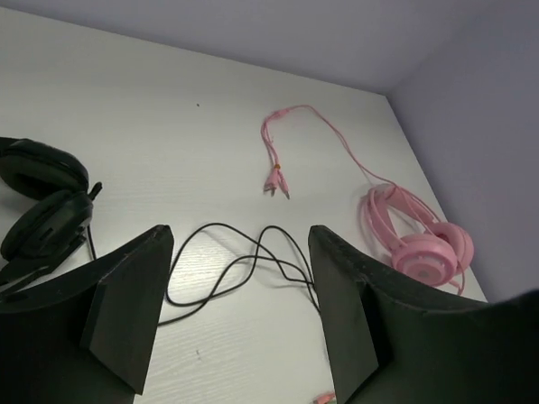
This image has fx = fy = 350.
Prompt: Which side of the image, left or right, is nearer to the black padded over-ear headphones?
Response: left

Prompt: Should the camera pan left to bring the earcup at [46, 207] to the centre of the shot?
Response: yes

